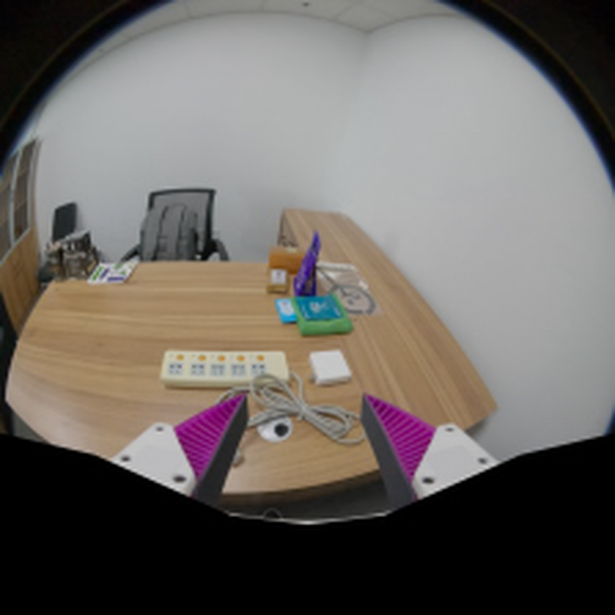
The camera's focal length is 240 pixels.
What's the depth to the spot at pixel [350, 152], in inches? 57 inches
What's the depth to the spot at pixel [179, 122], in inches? 44 inches
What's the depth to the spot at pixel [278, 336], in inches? 24 inches
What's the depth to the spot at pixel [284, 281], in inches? 29 inches
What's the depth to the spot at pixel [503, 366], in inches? 22 inches
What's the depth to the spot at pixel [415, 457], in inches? 3 inches
